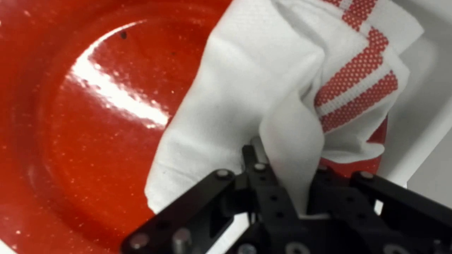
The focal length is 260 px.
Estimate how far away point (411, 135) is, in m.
0.195
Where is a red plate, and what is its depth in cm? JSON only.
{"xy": [101, 57], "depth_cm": 16.5}
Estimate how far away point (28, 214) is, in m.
0.190
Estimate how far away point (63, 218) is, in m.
0.200
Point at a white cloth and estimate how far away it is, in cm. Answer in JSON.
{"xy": [300, 82], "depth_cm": 13.9}
